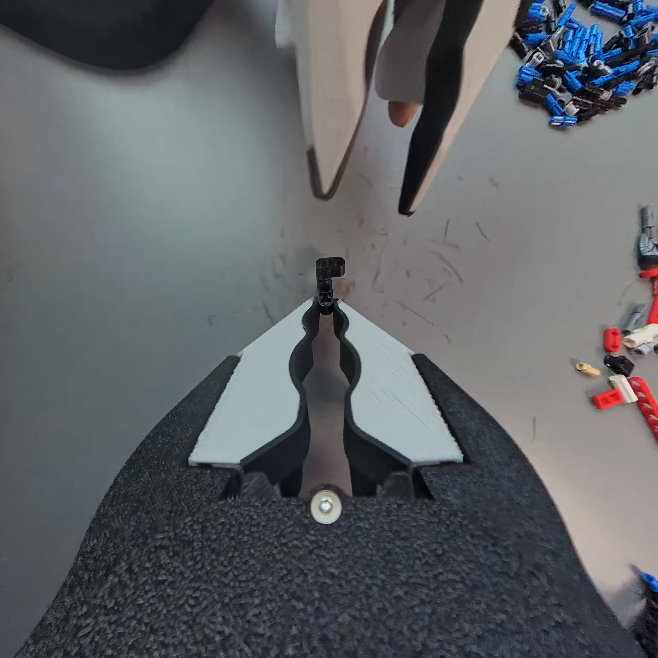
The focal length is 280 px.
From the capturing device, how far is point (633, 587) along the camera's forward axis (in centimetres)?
16.4

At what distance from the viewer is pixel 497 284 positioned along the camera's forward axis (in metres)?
0.172

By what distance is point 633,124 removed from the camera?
19.9 centimetres

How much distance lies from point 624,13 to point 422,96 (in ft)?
0.792

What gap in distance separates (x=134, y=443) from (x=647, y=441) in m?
0.302

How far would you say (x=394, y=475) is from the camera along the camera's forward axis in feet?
0.197

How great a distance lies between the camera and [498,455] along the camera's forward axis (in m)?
0.065

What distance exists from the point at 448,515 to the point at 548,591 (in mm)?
15

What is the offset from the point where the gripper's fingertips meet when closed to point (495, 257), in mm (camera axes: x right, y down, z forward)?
(105, -31, 21)

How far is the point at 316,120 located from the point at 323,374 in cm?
11.2

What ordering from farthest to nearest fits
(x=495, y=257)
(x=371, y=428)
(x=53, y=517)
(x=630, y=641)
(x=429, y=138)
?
(x=495, y=257)
(x=53, y=517)
(x=429, y=138)
(x=371, y=428)
(x=630, y=641)

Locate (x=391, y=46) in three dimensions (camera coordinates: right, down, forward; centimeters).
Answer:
(2.7, -12.3, 12.0)

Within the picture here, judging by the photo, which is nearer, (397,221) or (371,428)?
(371,428)

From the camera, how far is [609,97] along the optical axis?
0.189 metres

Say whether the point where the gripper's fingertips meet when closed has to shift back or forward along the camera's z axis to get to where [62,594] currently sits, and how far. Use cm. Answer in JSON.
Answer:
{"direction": "back", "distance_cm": 10.8}

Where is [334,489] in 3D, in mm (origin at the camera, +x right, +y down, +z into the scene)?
(3, 84, 145)

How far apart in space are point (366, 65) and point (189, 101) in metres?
0.129

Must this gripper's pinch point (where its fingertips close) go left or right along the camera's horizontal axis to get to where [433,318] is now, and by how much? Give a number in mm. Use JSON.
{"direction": "right", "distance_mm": 62}

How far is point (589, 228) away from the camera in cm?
18.6

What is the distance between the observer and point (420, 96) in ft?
0.367

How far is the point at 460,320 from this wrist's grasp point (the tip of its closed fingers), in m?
0.081

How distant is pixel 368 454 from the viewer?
7.0 centimetres

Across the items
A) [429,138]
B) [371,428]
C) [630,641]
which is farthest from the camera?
[429,138]

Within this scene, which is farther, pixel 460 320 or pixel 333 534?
pixel 460 320

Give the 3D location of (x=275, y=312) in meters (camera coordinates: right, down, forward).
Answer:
(-0.030, -0.009, 0.152)

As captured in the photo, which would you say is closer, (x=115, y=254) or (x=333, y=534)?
(x=333, y=534)

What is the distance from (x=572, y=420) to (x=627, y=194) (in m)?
0.163
